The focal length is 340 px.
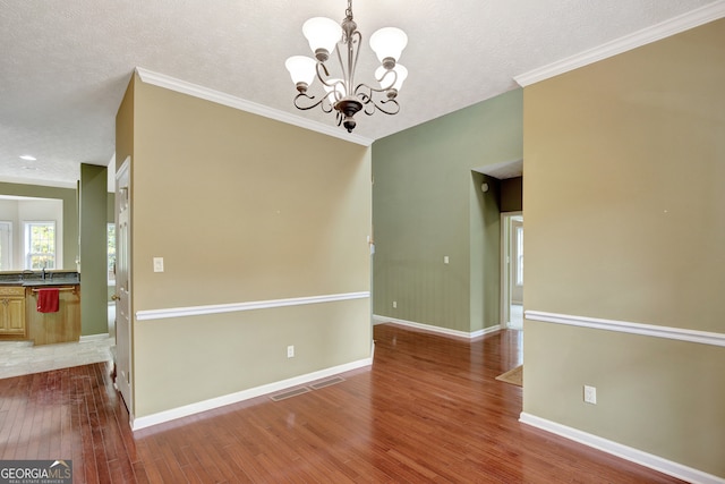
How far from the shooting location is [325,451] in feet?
7.86

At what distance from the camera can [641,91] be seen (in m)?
2.30

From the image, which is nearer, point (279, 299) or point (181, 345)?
point (181, 345)

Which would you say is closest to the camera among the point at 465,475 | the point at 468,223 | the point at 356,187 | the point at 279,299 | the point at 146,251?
the point at 465,475

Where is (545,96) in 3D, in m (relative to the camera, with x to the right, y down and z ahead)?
(1.45, -1.15, 2.74)

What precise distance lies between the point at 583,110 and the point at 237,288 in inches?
126

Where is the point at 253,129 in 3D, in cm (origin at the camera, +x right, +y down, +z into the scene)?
(-105, -108, 331)

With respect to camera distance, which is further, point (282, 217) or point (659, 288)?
point (282, 217)

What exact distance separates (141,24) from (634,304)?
3.66 metres

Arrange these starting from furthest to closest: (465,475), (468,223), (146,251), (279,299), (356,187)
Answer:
(468,223), (356,187), (279,299), (146,251), (465,475)

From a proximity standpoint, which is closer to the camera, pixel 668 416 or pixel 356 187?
pixel 668 416

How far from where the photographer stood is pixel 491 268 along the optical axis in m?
5.98

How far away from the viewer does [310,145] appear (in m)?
3.75

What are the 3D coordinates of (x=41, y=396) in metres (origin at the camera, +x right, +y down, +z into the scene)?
(-3.06, 1.47, 3.29)

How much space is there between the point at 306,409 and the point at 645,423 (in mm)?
2470

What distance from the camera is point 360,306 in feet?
13.8

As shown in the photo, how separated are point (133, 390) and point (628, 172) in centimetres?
397

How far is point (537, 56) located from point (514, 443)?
282 centimetres

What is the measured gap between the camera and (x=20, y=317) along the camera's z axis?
5.44 metres

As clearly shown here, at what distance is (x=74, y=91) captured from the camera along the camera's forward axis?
9.82ft

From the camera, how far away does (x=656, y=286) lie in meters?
2.23

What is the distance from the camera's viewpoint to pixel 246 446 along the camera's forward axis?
2.46m

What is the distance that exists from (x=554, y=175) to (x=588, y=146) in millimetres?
288
